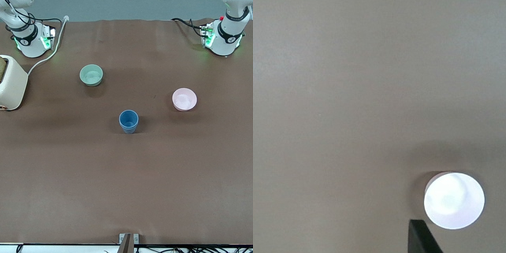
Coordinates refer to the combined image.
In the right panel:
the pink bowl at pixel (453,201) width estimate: 11.8cm
